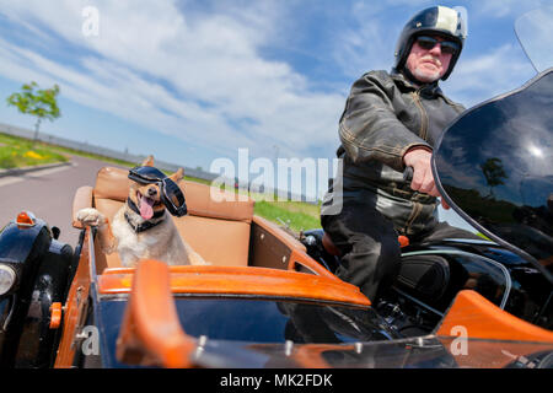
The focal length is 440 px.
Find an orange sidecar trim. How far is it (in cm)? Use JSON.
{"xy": [241, 284], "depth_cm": 114.2}
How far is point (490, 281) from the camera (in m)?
1.284
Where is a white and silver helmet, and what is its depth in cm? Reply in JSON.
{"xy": [434, 27], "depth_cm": 173.5}
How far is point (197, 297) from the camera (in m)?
1.080
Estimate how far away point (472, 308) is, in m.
1.099
